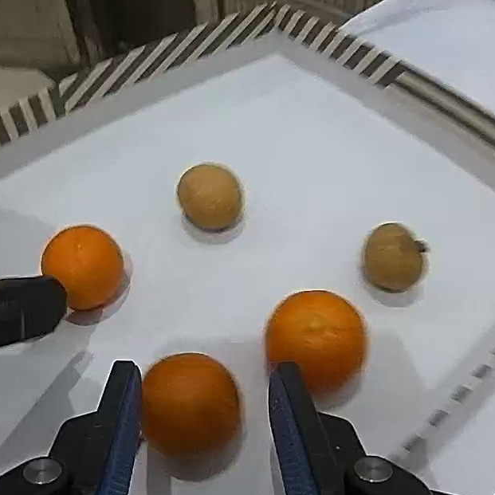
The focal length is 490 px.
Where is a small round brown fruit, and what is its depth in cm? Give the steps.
Location: (394, 257)
Edges: (394, 223), (394, 292)
Apparent span = 292 - 223 = 69 px
Real span ≈ 2.5 cm
Distance = focal length · real span / apparent span = 490 · 2.5 / 69 = 17.8 cm
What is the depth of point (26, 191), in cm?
23.9
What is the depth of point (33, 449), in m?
0.154
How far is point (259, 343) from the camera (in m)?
0.172
